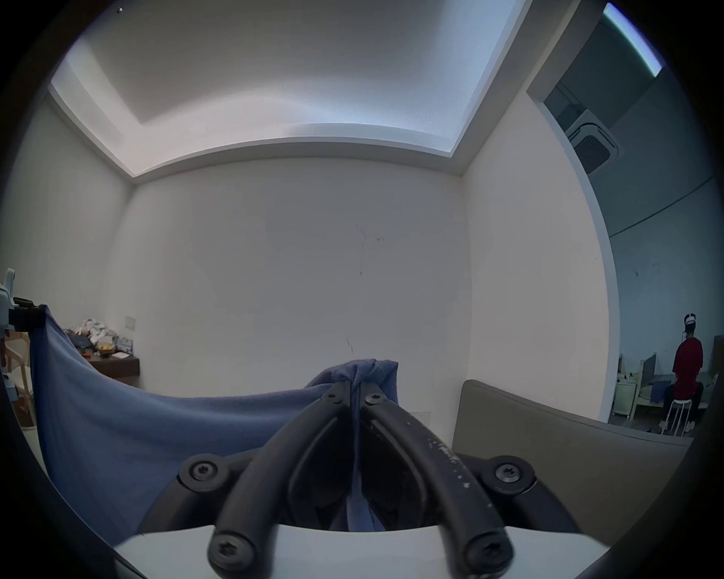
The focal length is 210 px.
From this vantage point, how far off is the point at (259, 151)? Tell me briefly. The camera is separated from the point at (259, 151) by 4.1 ft.
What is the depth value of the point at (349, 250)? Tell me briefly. Relative to the camera, the point at (349, 250) sits at a depth of 3.9 ft.
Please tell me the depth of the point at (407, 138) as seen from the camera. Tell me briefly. The camera sees the point at (407, 138) at a depth of 4.2 ft.
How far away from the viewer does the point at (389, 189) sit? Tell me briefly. The depth of the point at (389, 189) is 4.2 ft.
